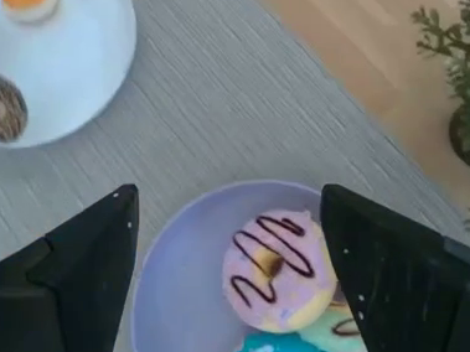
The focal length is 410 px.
**Question:** closer to the fingertips — the pink chocolate-drizzled donut at pixel (274,268) or the round white plate at pixel (84,51)?
A. the pink chocolate-drizzled donut
B. the round white plate
**Answer:** A

**Question:** Considering only straight-line distance, is the round lilac plate at pixel (176,285) within 30 cm of the gripper's fingertips?
A. No
B. Yes
**Answer:** B

